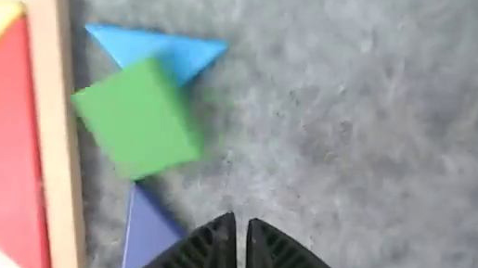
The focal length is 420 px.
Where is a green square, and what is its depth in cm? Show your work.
Pixel: (135, 112)
Opposite edges: (115, 74), (165, 167)
Apparent size = sqrt((165 - 115)^2 + (167 - 74)^2) = 106 px
Physical size ≈ 3.4 cm
Depth = focal length * physical size / apparent size = 420 * 3.4 / 106 = 13.5 cm
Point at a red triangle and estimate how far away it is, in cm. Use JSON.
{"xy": [5, 188], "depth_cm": 14.4}
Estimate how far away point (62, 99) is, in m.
0.140
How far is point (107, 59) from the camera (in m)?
0.147
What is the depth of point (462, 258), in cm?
17.0
